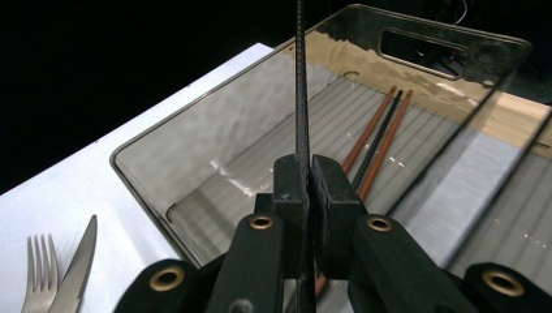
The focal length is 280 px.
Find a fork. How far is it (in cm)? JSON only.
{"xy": [41, 269], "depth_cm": 20.7}
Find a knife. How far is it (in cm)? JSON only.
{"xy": [68, 299], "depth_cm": 19.8}
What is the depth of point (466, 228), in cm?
19.2
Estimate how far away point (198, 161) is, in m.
0.24
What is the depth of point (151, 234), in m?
0.23
